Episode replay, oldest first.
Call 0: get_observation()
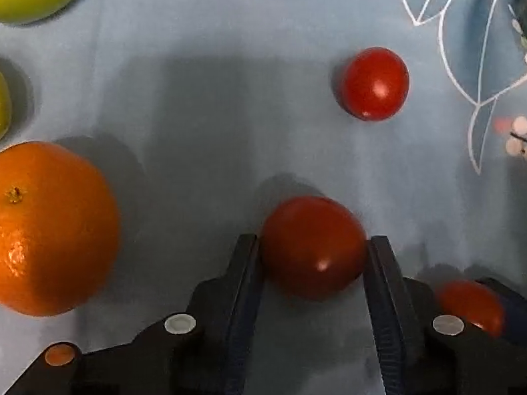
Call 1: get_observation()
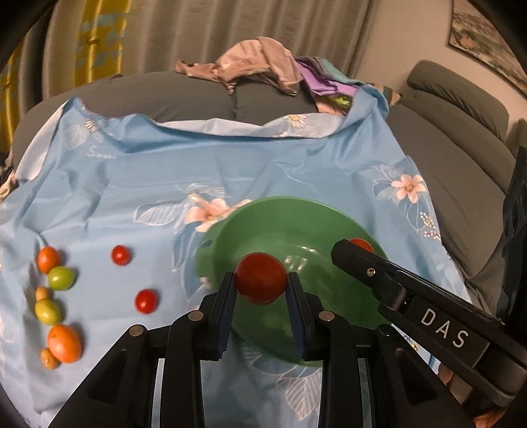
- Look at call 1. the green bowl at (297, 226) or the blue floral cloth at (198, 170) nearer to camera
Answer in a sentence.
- Of the two, the green bowl at (297, 226) and the blue floral cloth at (198, 170), the one nearest the camera is the green bowl.
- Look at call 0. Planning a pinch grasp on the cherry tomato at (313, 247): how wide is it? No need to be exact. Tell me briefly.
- The cherry tomato at (313, 247) is approximately 3 cm in width.
